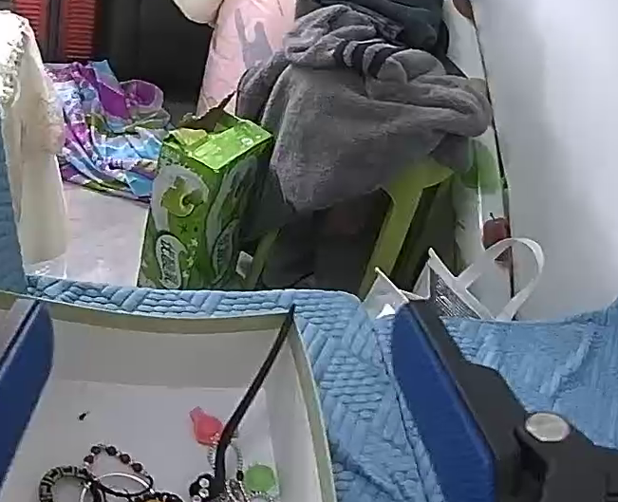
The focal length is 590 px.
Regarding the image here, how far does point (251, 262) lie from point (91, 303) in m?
0.62

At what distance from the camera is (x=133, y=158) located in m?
1.30

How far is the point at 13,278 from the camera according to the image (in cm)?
47.1

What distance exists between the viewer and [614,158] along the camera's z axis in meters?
0.81

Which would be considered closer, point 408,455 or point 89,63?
point 408,455

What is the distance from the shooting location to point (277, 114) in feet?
3.20

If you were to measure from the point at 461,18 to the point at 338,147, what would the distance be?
467 mm

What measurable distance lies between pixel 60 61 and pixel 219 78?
61.7 cm

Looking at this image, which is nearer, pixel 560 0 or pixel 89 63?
pixel 560 0

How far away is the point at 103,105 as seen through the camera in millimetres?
1431

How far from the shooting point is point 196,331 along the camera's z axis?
430 millimetres

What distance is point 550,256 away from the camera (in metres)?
0.95

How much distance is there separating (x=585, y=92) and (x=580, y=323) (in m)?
0.39

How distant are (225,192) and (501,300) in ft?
1.70

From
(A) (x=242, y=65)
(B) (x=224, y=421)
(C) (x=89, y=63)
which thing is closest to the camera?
(B) (x=224, y=421)

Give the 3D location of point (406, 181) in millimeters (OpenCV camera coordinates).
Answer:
(151, -103, 887)

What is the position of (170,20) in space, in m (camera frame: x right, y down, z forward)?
(-0.356, -0.600, 1.407)

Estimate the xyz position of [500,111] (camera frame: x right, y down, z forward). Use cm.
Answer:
(37.8, -25.6, 106.9)

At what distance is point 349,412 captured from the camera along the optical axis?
0.52m

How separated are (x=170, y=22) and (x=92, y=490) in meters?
1.30

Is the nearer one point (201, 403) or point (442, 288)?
point (201, 403)

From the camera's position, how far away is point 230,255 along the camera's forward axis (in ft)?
3.72

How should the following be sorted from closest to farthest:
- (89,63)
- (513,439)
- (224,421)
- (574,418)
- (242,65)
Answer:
(513,439), (224,421), (574,418), (242,65), (89,63)
